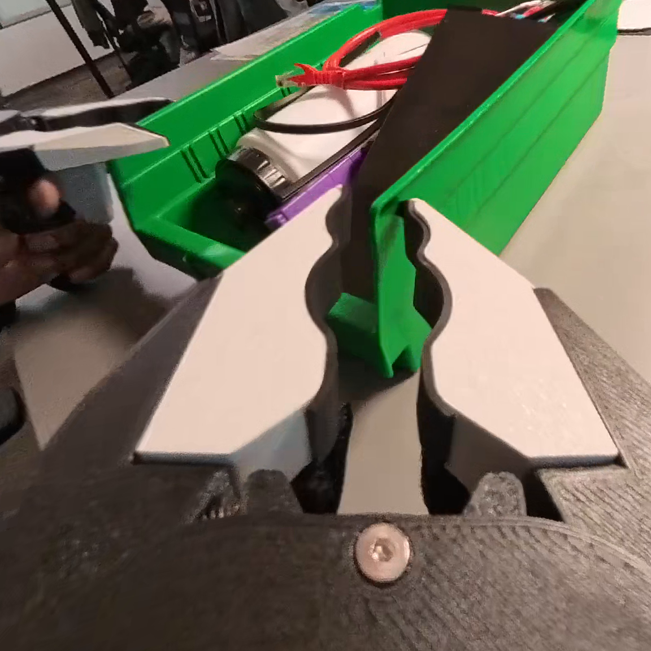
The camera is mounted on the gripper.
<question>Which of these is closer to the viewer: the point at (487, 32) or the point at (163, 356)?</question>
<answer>The point at (163, 356).</answer>
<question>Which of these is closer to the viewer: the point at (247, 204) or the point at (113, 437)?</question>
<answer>The point at (113, 437).</answer>
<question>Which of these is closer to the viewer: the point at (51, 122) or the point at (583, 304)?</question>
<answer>The point at (583, 304).</answer>
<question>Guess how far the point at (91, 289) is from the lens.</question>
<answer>About 36.7 cm.</answer>
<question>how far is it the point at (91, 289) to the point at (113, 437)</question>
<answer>About 32.9 cm.</answer>
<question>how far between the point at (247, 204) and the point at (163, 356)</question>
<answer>About 23.3 cm.</answer>
